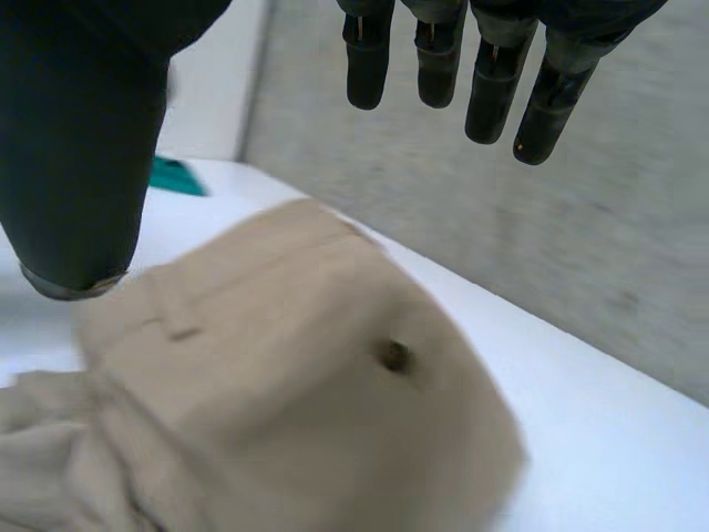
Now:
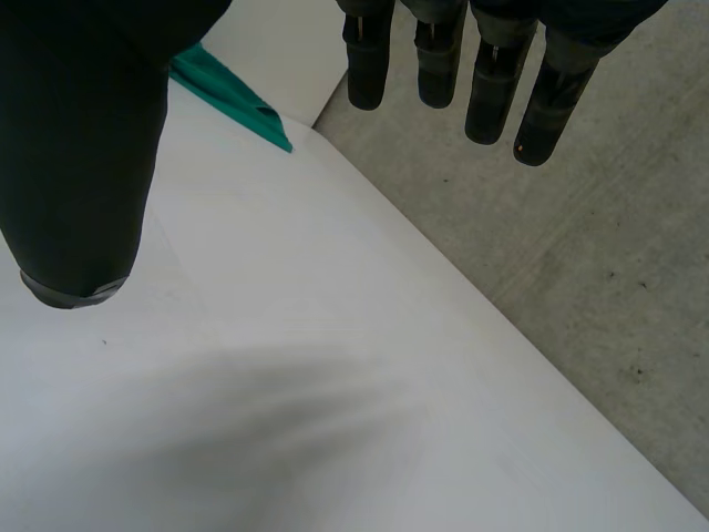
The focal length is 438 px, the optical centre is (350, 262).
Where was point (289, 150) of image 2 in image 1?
[202, 193]
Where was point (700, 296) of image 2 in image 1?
[661, 201]
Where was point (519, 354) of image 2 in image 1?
[500, 322]
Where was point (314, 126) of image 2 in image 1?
[237, 159]
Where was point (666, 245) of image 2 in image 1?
[610, 160]
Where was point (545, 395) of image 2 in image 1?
[537, 357]
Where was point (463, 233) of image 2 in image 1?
[412, 215]
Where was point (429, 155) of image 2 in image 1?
[354, 149]
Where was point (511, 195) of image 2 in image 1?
[444, 162]
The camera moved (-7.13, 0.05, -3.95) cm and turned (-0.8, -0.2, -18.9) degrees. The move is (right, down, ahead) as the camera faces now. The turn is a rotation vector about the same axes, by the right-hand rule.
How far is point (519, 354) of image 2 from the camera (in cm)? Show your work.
In image 1: (500, 322)
Lens distortion: small
Corrected for the turn = (500, 322) rotated by (0.8, 0.2, 18.9) degrees = (475, 361)
Shift in x = 475 - 519 = -44 px
Pixels from centre = 475 - 350 = 125 px
Depth = (focal length * move right - pixels from centre * move ahead) / shift = (438 * (-7.13) - 125 * (-3.95)) / (-44) = (-3122.94 - (-493.75)) / (-44) = -2629.19 / (-44) = 59.8 cm
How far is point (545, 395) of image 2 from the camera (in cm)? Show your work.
In image 1: (537, 357)
Lens distortion: small
Corrected for the turn = (537, 357) rotated by (0.8, 0.2, 18.9) degrees = (498, 406)
Shift in x = 498 - 545 = -47 px
Pixels from centre = 498 - 350 = 148 px
Depth = (focal length * move right - pixels from centre * move ahead) / shift = (438 * (-7.13) - 148 * (-3.95)) / (-47) = (-3122.94 - (-584.6)) / (-47) = -2538.34 / (-47) = 54.0 cm
